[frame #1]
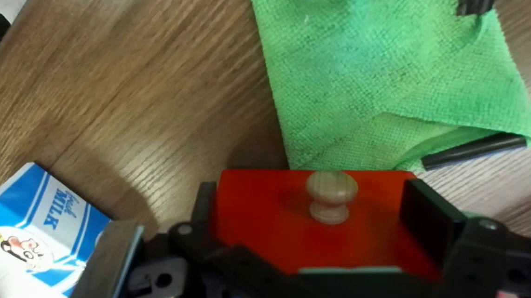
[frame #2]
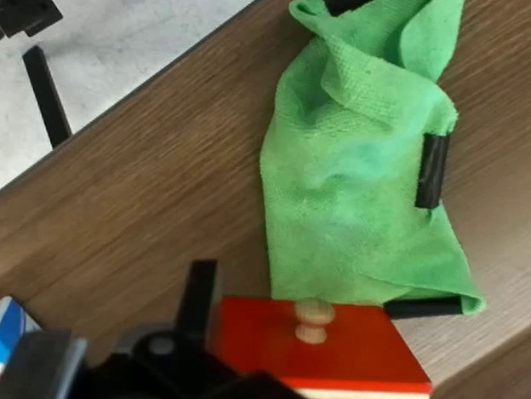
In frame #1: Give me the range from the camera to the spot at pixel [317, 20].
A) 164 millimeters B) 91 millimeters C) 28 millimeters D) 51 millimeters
A)
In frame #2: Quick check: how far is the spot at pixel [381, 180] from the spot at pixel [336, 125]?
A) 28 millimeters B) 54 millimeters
B)
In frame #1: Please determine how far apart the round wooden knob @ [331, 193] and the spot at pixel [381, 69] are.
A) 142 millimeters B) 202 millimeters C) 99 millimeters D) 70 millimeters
D)
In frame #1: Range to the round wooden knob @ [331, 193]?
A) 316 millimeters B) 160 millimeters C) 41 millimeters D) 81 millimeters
B)
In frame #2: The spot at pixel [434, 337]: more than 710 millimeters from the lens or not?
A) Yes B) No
B)
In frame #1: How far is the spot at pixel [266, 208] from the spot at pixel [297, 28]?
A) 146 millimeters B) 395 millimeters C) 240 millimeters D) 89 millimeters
D)
